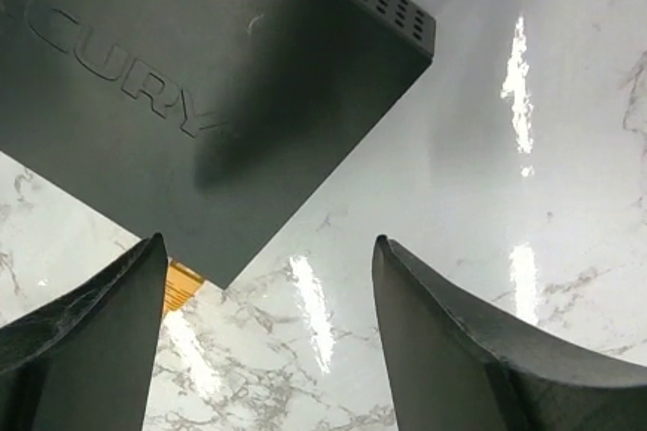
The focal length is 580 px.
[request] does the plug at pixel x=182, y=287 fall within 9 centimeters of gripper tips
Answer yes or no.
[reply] yes
